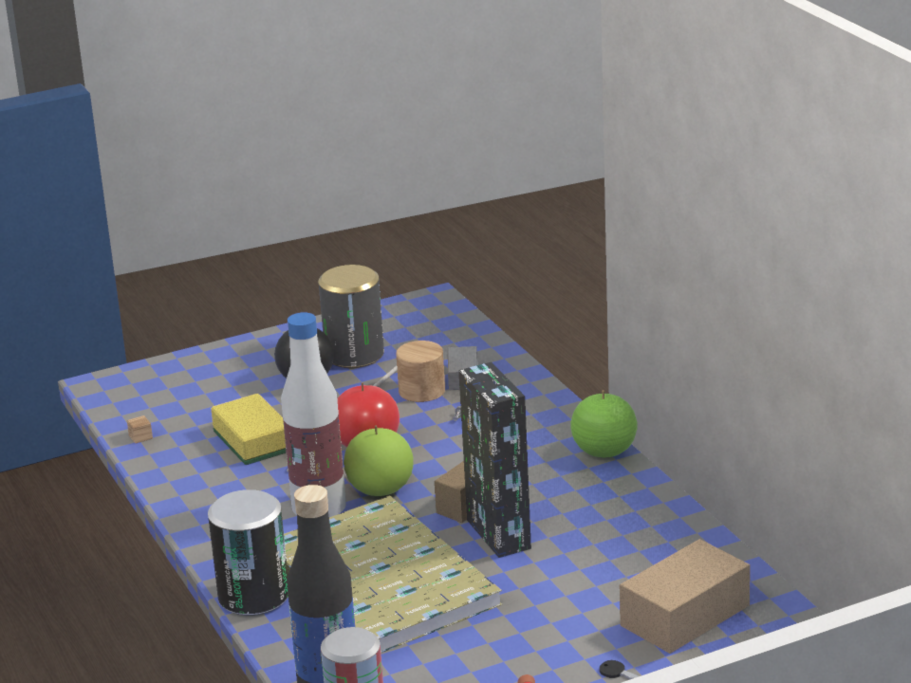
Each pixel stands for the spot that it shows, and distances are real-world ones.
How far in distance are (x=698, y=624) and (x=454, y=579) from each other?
0.849ft

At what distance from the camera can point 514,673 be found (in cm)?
212.2

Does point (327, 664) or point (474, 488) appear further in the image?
point (474, 488)

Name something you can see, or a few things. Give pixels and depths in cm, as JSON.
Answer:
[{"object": "key", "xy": [615, 670], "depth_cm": 211.3}]

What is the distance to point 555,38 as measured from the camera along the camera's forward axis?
491.1cm

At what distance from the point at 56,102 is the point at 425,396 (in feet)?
4.693

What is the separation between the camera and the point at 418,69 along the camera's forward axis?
4.821m

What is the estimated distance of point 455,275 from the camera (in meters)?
4.682

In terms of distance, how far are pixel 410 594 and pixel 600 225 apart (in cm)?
272.7

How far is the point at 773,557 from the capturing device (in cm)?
277.7

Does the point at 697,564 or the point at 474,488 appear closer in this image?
the point at 697,564

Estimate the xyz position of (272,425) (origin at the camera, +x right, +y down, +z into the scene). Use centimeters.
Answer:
(-21.0, 9.6, 251.4)

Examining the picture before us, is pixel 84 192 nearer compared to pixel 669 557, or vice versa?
pixel 669 557

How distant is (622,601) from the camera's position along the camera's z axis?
7.107ft

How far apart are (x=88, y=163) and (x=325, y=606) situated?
6.551 feet

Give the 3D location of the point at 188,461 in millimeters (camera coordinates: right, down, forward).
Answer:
(-307, 138, 2517)

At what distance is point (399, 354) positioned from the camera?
2.608 metres

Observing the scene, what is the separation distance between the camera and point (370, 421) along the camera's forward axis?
2472mm
